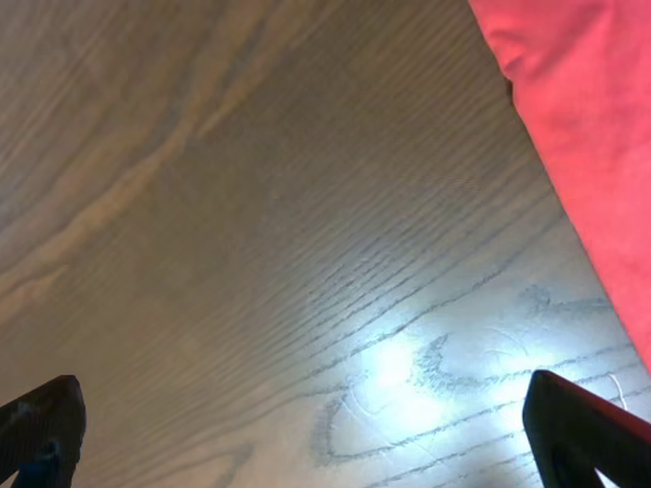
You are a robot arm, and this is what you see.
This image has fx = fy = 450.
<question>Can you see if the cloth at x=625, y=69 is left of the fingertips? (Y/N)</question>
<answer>N</answer>
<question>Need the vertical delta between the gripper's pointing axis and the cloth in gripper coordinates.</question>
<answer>Up by 2.4 in</answer>
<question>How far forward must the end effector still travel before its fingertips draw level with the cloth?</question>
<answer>Roughly 5.7 in</answer>
